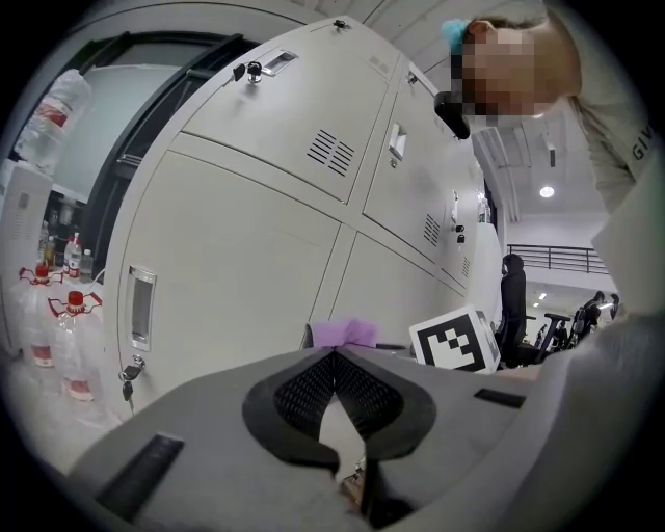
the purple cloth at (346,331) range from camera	231 millimetres
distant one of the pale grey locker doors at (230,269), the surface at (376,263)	The surface at (376,263)
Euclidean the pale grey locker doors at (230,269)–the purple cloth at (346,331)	185 millimetres
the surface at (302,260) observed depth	206 millimetres
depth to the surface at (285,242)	194 millimetres
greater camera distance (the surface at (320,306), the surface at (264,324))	The surface at (320,306)
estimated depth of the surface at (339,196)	225 millimetres
